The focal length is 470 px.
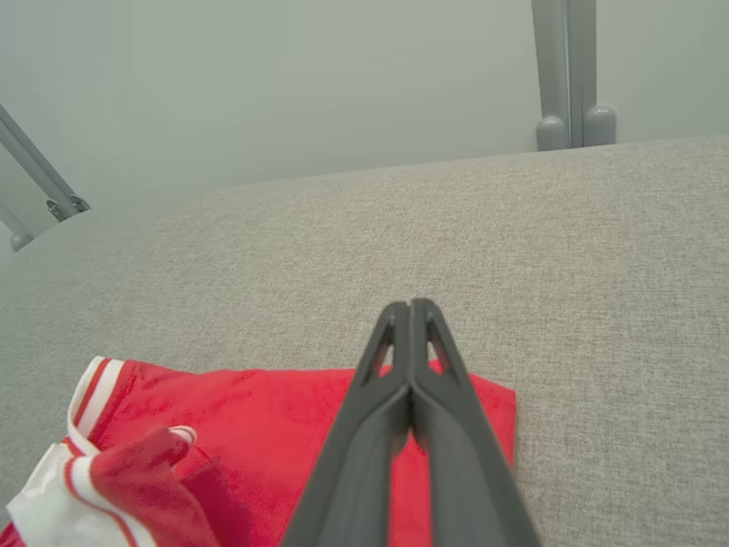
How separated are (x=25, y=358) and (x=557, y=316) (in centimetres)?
36.7

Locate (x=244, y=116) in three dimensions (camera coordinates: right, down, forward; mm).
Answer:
(-179, -234, 713)

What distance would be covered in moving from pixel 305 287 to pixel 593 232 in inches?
6.70

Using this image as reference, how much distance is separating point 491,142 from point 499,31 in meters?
0.14

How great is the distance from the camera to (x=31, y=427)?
29.0 cm

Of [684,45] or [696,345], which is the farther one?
[684,45]

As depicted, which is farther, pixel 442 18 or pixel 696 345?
pixel 442 18

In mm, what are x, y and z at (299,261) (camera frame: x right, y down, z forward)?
(-43, -7, 316)

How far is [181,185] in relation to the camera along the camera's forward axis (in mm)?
861

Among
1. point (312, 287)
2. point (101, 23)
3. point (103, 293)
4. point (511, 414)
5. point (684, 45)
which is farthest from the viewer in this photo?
point (101, 23)

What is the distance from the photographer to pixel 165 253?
39.0cm

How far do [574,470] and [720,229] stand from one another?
15.2 centimetres

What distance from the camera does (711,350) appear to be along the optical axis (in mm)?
180

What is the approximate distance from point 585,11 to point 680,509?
520 millimetres

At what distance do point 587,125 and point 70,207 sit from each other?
0.96 m

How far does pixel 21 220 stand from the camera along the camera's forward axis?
0.94 m

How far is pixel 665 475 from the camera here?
0.15 meters

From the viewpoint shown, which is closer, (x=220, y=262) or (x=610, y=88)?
(x=220, y=262)

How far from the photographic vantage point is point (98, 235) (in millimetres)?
470

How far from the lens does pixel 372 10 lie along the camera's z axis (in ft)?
1.81

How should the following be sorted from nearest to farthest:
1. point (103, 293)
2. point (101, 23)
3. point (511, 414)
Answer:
point (511, 414) < point (103, 293) < point (101, 23)

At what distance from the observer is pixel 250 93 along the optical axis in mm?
680

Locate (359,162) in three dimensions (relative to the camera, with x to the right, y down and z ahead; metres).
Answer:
(-0.006, -0.168, 0.714)
